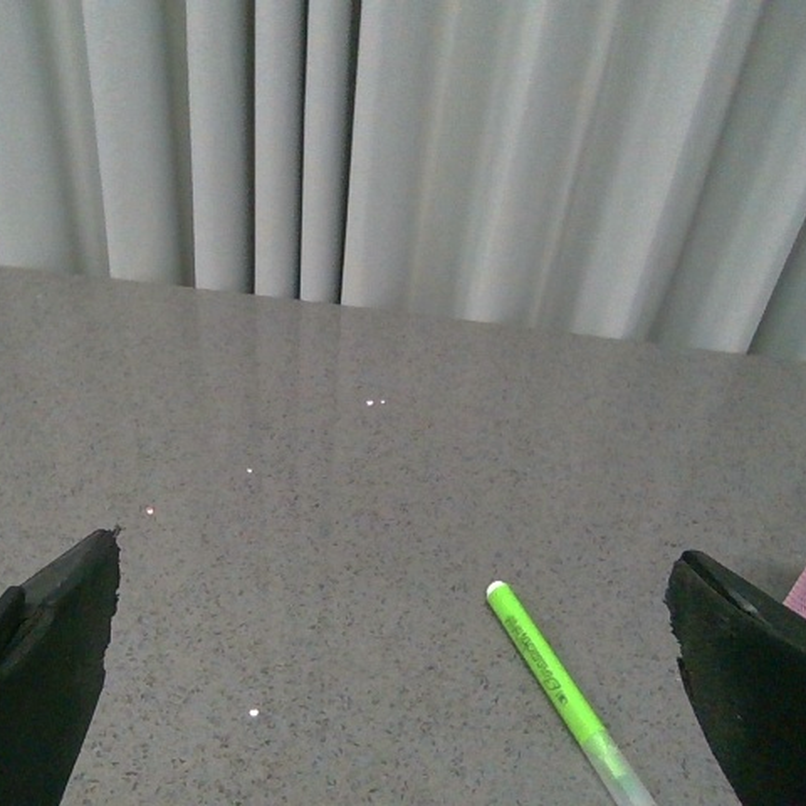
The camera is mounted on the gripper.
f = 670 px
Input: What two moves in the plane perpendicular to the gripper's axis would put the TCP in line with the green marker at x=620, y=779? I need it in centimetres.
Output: 12.1 to the right, 21.7 down
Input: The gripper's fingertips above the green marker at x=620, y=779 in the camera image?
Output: yes
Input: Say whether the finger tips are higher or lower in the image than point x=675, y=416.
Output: lower
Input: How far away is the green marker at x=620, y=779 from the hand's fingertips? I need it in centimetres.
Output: 26.6
